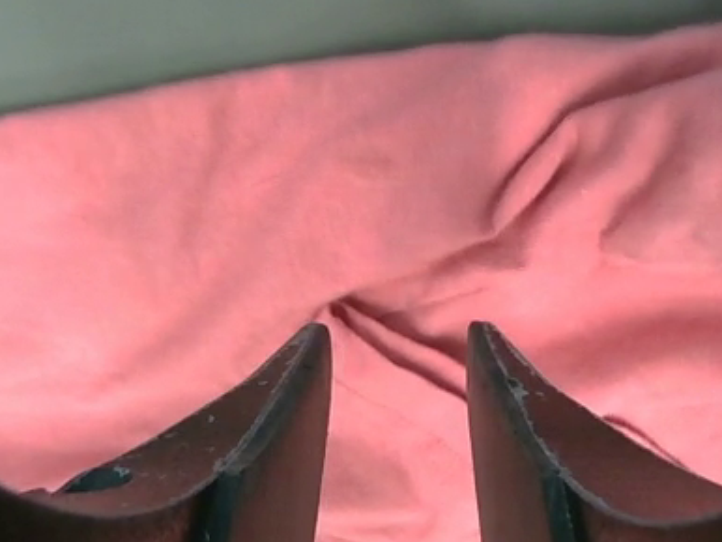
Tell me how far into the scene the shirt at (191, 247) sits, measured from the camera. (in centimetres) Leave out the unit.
21.6

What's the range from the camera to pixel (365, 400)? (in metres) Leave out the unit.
0.222

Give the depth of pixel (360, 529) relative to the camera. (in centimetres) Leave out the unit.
24.1

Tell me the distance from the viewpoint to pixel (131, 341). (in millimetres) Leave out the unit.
234

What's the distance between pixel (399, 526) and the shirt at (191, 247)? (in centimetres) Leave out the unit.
10.9

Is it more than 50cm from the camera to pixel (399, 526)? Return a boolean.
False

